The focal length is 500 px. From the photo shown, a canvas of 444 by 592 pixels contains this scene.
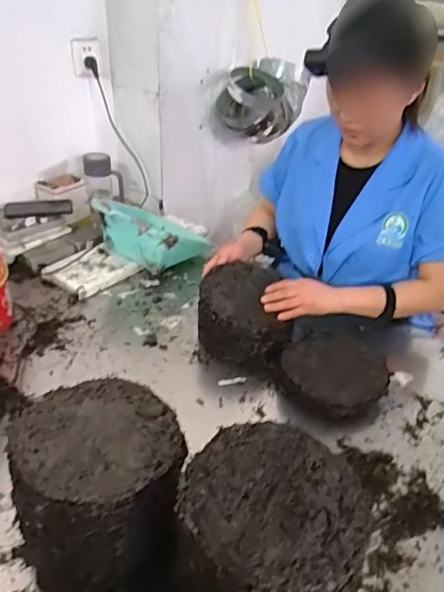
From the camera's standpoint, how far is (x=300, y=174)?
3.641ft

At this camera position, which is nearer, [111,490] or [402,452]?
[111,490]

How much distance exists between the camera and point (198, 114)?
59.20 inches

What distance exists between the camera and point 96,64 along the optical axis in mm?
1362

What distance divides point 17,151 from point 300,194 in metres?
0.705

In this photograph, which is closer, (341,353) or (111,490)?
(111,490)

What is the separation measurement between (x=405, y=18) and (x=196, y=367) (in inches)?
28.69

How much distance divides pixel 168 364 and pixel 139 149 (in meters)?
0.735

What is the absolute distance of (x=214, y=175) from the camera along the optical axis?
171.2 cm

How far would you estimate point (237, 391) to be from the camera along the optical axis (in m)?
0.942

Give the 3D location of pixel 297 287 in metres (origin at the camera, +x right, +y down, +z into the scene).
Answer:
(0.155, -0.018, 1.021)

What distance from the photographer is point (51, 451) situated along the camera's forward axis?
1.913 ft

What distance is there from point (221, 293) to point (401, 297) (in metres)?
0.370

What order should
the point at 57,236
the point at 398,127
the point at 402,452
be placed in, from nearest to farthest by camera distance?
the point at 402,452 → the point at 398,127 → the point at 57,236

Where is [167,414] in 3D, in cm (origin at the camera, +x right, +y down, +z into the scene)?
(-7.1, 15.5, 65.3)

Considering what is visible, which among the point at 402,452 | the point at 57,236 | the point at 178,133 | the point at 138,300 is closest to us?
the point at 402,452

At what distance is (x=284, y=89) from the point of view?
4.801 feet

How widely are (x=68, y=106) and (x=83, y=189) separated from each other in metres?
0.233

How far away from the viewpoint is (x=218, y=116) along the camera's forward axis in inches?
61.26

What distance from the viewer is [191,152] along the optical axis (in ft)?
5.175

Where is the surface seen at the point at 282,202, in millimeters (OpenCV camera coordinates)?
(140, -213, 1145)

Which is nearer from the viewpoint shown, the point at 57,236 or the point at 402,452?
the point at 402,452

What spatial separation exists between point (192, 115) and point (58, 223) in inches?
19.93
